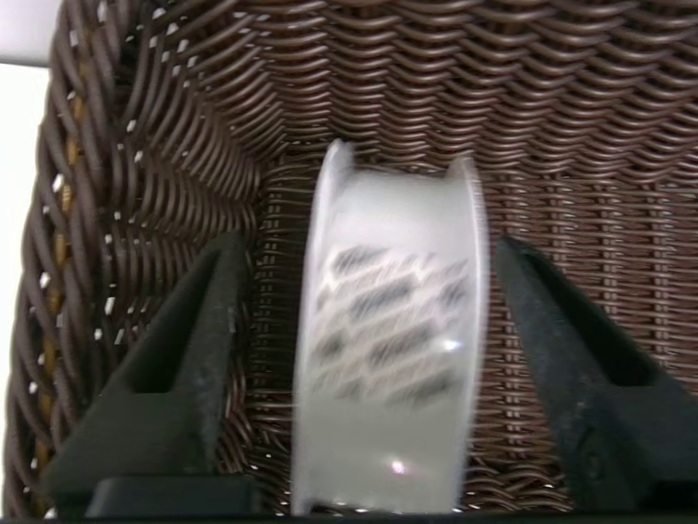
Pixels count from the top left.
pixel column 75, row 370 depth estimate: 108 millimeters
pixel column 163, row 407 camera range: 74 millimeters
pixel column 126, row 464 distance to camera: 65 millimeters
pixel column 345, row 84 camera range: 164 millimeters
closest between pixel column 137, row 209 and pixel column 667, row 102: pixel column 137, row 209
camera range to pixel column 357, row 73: 158 millimeters
